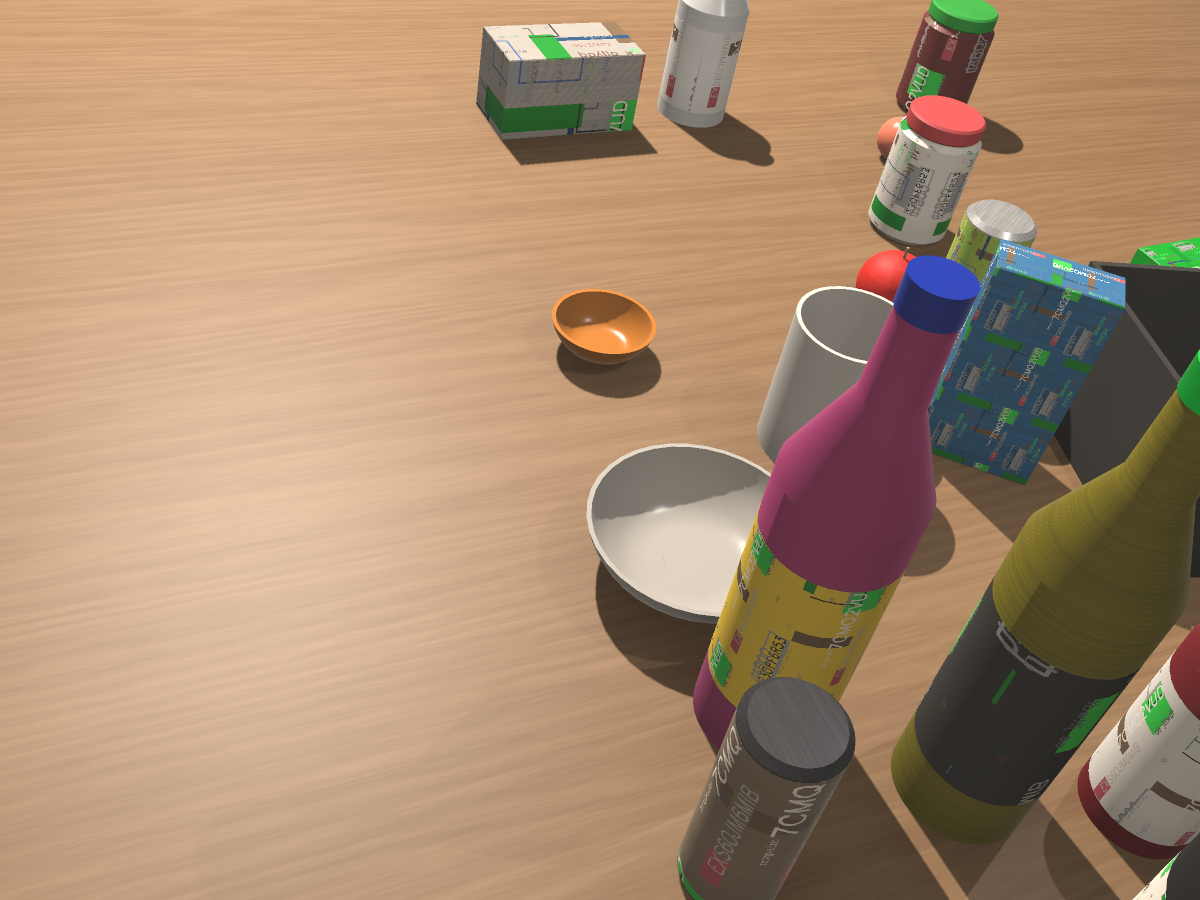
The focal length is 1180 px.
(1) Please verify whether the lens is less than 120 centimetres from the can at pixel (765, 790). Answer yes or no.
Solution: Yes
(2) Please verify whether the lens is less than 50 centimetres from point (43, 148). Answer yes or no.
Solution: No
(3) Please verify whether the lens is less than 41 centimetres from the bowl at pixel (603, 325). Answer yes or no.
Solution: No
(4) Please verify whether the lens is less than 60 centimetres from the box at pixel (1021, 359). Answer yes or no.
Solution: No
